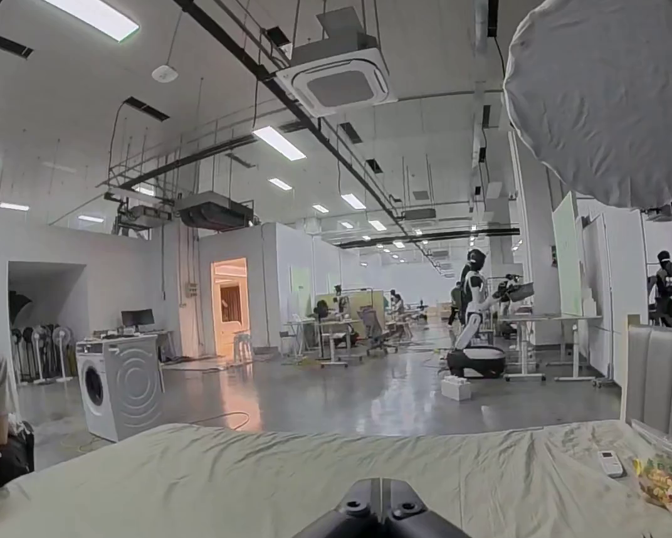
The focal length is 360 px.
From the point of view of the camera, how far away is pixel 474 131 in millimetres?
6944

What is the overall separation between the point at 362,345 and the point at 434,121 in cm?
505.0

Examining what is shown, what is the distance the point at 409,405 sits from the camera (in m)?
3.135

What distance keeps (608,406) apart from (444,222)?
6304 mm

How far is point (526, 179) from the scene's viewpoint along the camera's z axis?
5.672m

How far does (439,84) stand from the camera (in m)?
6.127

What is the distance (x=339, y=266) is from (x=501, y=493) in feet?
26.196

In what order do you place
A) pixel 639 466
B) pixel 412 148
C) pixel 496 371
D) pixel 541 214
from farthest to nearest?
pixel 412 148
pixel 541 214
pixel 496 371
pixel 639 466

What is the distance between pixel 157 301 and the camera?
7.805 meters

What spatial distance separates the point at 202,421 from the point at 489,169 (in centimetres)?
733.8

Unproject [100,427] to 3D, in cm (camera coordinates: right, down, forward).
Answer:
(-207.6, 123.2, 244.0)

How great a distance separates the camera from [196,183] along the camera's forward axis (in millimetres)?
8038

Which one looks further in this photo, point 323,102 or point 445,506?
point 323,102

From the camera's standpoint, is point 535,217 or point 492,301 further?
point 535,217

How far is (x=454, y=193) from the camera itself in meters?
8.229

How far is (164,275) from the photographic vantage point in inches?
308.61

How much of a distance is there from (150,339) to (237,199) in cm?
611.9

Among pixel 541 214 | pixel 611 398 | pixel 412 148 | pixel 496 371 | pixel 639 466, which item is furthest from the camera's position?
pixel 412 148

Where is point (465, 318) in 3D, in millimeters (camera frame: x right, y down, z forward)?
(1576, 576, 4112)

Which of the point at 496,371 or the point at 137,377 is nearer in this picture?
the point at 137,377

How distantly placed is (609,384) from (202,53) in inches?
285.56

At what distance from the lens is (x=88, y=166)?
7453 millimetres

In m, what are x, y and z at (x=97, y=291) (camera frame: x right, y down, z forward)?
(-5.057, 0.266, 6.528)
